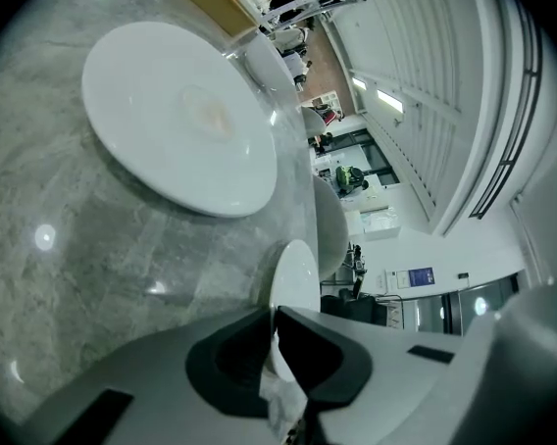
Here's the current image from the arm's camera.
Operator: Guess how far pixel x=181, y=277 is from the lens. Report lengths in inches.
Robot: approx. 2.2 inches
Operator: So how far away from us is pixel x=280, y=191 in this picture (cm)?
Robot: approx. 17.5 centimetres
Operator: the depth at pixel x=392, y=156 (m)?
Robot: approx. 3.272 metres
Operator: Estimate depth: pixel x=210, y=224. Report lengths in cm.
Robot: approx. 7.8 centimetres
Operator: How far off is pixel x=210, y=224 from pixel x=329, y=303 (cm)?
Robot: approx. 190.2 centimetres
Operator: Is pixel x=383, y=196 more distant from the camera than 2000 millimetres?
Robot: yes
